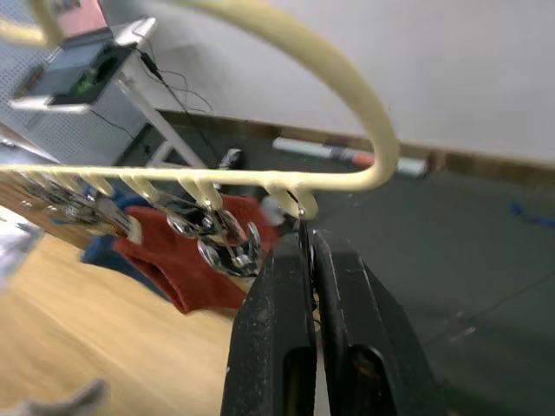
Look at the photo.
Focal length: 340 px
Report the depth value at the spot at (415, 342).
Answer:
Maybe 2.4 inches.
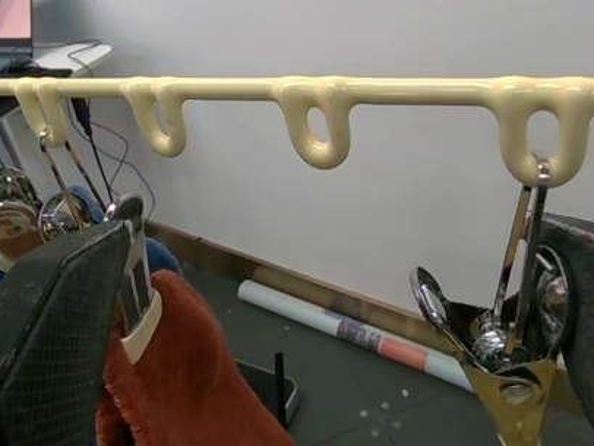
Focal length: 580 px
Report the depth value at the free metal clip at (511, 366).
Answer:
Maybe 4.2 inches.
